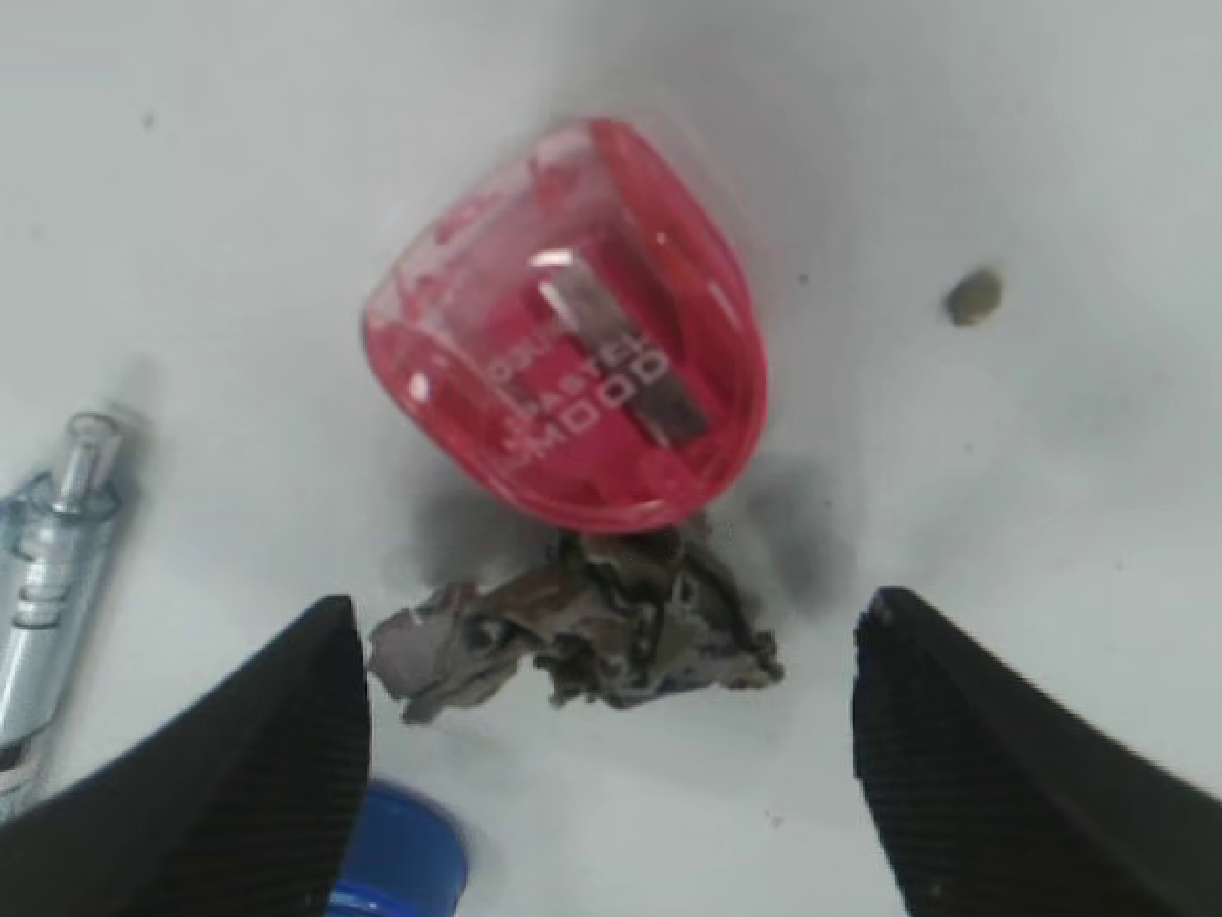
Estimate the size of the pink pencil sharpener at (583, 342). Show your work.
Actual span ≈ 4.1 cm
Endpoints: (461, 200), (715, 495)
Span in the image = sqrt((715 - 461)^2 + (495 - 200)^2) = 389 px
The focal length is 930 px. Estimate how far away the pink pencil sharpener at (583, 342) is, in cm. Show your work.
Distance from the camera = focal length * actual span / span in the image = 930 * 4.1 / 389 = 9.8 cm
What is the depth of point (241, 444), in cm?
12.1
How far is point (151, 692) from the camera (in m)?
0.14
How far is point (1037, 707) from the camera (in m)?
0.09
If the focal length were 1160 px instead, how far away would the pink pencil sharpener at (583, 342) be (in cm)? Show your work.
Distance from the camera = focal length * actual span / span in the image = 1160 * 4.1 / 389 = 12.2 cm
